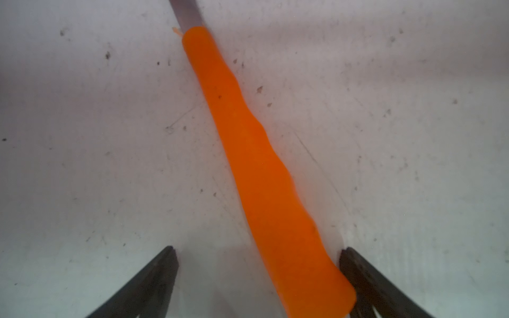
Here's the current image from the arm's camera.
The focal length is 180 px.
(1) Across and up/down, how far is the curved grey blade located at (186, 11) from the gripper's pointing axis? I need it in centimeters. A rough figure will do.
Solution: left 4, up 11
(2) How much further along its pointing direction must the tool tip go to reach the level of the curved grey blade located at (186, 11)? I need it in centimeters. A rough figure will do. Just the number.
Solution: 6
